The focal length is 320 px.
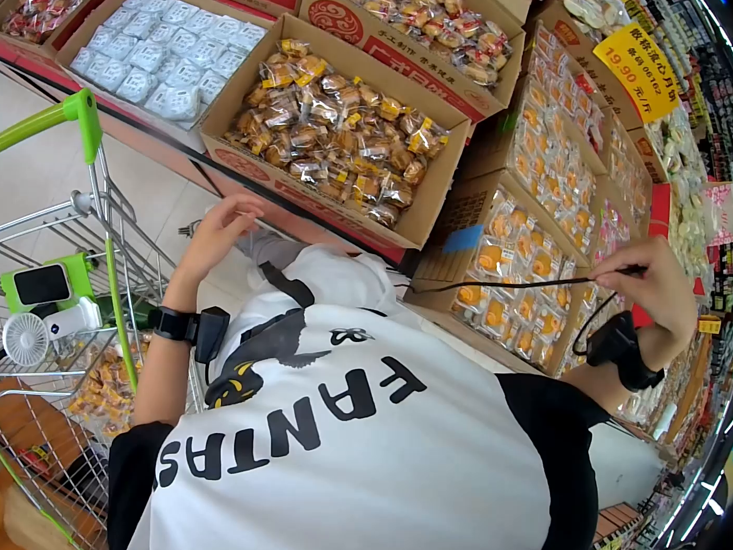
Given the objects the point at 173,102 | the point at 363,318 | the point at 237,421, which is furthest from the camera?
the point at 173,102

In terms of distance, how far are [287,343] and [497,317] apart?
1.374ft

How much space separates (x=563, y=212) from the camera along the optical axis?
0.648 m

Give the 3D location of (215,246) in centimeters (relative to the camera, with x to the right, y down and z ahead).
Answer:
(-17.6, -3.3, 34.6)

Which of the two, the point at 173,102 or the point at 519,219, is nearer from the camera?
the point at 173,102

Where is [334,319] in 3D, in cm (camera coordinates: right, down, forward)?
(-2.8, 4.0, 28.8)

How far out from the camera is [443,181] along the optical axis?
529mm

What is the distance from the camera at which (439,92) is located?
1.615 ft

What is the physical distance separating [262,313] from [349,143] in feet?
1.148

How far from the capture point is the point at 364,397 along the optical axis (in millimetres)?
185

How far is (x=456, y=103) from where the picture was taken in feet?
1.637

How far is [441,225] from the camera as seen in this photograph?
66.3cm

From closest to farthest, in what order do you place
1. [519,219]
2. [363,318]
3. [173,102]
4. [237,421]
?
[237,421], [363,318], [173,102], [519,219]

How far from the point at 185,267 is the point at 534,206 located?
63.4 centimetres

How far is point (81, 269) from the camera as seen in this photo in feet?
1.326

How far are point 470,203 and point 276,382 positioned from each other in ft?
1.657

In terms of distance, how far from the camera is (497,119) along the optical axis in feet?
2.063

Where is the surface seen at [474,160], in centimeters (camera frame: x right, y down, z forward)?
(25.2, -25.0, 66.3)

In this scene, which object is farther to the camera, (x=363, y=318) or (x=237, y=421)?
(x=363, y=318)

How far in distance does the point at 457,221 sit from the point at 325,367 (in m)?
0.477

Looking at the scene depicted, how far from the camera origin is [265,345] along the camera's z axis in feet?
0.955

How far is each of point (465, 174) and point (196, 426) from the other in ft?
2.266
